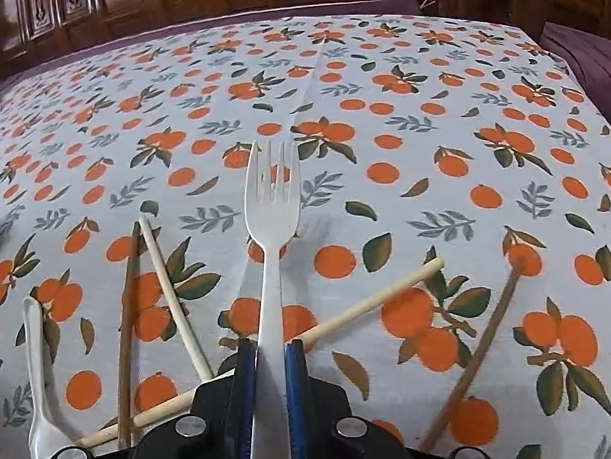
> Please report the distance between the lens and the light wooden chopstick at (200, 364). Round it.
about 7 in
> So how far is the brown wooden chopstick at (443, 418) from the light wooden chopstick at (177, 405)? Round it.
about 4 in
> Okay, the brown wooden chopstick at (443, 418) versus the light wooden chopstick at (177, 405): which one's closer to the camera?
the brown wooden chopstick
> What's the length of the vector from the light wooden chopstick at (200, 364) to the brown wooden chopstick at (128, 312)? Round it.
about 2 in
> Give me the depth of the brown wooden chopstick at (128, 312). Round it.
about 8 in
